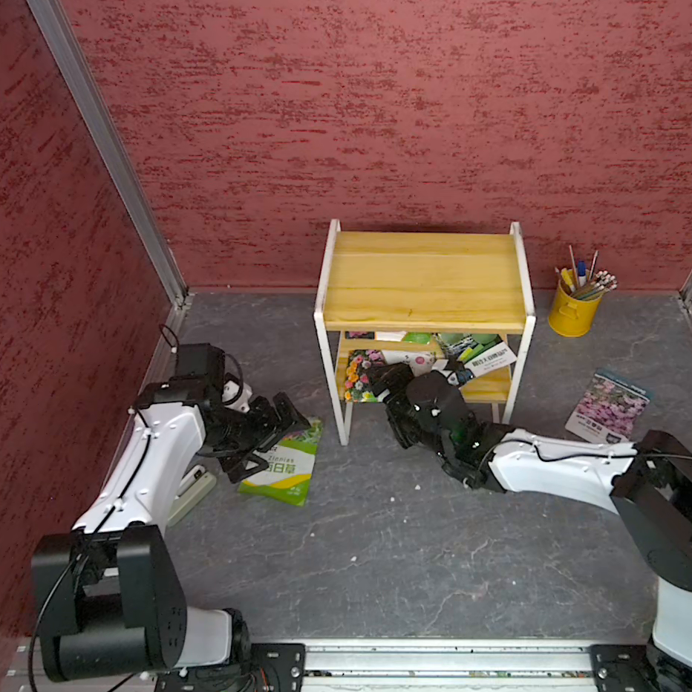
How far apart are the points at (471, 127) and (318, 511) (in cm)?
72.1
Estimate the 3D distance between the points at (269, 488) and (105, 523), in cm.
49.2
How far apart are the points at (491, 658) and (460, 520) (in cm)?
20.4
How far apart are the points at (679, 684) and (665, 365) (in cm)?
62.8
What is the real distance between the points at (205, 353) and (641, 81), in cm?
81.8
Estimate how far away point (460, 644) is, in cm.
78.8
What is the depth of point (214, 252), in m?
1.193
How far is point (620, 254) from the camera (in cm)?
118.7
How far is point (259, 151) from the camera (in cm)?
99.6
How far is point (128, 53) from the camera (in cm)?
86.7
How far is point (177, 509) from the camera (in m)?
0.881
